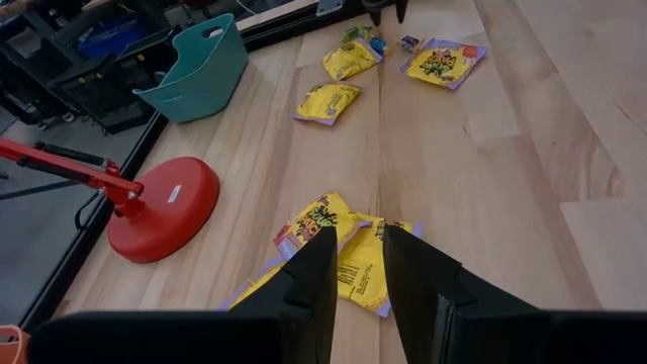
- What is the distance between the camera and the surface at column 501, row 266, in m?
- It's 0.236 meters away.
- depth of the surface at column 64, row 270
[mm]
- Roughly 399 millimeters.
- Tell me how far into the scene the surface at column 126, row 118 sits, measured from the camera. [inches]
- The depth is 103.9 inches.
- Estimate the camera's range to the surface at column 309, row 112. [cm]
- It's about 42.5 centimeters away.
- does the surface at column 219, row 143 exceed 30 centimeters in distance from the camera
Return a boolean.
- True
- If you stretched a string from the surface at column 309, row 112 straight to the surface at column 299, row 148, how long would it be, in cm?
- approx 5.4 centimeters
